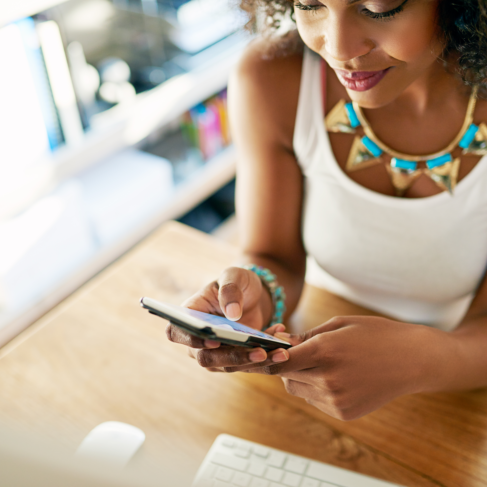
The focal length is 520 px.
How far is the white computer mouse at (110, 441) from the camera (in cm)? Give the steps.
Opposite edges: (75, 454), (144, 434)
Real size: about 9.0 cm
Apparent size = sqrt((144 - 75)^2 + (454 - 434)^2) = 72 px
Depth = focal length * real size / apparent size = 520 * 9.0 / 72 = 65.0 cm
